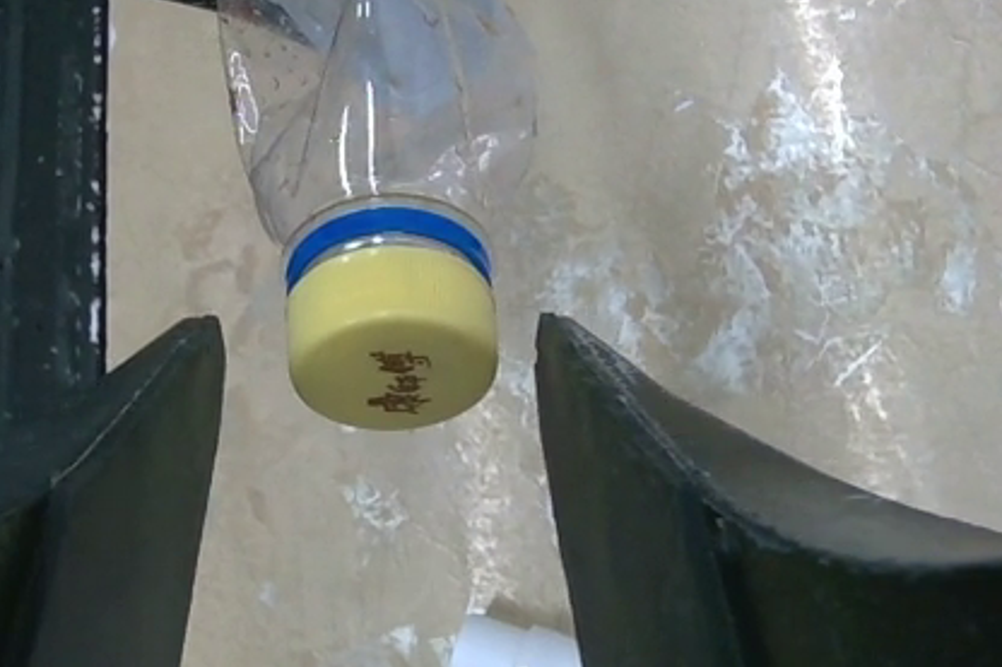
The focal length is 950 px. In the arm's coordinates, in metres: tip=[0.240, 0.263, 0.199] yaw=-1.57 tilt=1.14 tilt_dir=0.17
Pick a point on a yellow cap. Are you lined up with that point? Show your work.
Yellow cap: at (391, 323)
Going straight down, the gripper lands at: (376, 338)
Error right in the picture ≈ 0.011 m
Error up in the picture ≈ -0.001 m
Picture right, in the arm's axes = (cos(yaw), sin(yaw)) = (cos(-1.57), sin(-1.57)) = (0.001, -1.000)
Picture up, in the arm's axes = (-sin(yaw), cos(yaw)) = (1.000, 0.001)
Move = error right · picture right + error up · picture up = 0.011 · (0.001, -1.000) + (-0.001) · (1.000, 0.001) = (-0.001, -0.011) m
New position = tip + move = (0.240, 0.263) + (-0.001, -0.011) = (0.239, 0.252) m
Length of the move = √((-0.001)² + (-0.011)²) = 0.011 m
Lined up (within 0.02 m)? 0.011 < 0.02, so yes
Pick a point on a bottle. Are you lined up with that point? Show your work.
Bottle: at (374, 51)
Going straight down, the gripper lands at: (376, 338)
Error right in the picture ≈ 0.006 m
Error up in the picture ≈ 0.041 m
Picture right, in the arm's axes = (cos(yaw), sin(yaw)) = (cos(-1.57), sin(-1.57)) = (0.001, -1.000)
Picture up, in the arm's axes = (-sin(yaw), cos(yaw)) = (1.000, 0.001)
Move = error right · picture right + error up · picture up = 0.006 · (0.001, -1.000) + 0.041 · (1.000, 0.001) = (0.041, -0.006) m
New position = tip + move = (0.240, 0.263) + (0.041, -0.006) = (0.281, 0.257) m
Length of the move = √(0.041² + (-0.006)²) = 0.041 m
Lined up (within 0.02 m)? 0.041 ≥ 0.02, so no
